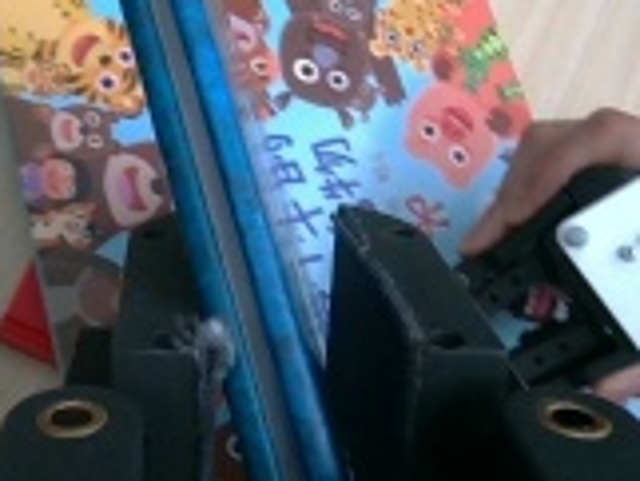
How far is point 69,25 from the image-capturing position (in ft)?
1.18

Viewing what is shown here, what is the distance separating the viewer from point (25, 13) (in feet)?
1.15

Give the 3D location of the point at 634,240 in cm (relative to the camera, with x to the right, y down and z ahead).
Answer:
(9.1, 0.0, 26.9)

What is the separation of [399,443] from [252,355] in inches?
0.61

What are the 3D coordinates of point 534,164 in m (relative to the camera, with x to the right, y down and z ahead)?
(0.076, -0.028, 0.327)

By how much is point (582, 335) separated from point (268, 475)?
0.856 ft

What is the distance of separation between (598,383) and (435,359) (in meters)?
0.26

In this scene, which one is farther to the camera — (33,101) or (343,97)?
(343,97)

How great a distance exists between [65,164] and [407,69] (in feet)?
0.58

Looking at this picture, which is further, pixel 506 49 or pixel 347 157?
pixel 506 49

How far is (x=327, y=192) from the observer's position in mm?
387

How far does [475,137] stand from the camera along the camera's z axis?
1.418 feet

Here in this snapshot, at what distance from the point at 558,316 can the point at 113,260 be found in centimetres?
17.3

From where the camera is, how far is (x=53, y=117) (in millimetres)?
343

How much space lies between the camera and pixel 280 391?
8.2 cm

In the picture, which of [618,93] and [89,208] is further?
[618,93]

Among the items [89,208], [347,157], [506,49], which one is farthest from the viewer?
[506,49]

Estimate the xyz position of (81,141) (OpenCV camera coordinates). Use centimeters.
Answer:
(-9.8, -4.1, 34.5)

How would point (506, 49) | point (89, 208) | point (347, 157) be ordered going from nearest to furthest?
point (89, 208)
point (347, 157)
point (506, 49)

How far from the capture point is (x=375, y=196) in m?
0.40

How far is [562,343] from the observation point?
12.85 inches

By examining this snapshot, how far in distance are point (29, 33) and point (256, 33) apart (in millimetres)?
104

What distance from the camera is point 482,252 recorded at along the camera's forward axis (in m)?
0.33
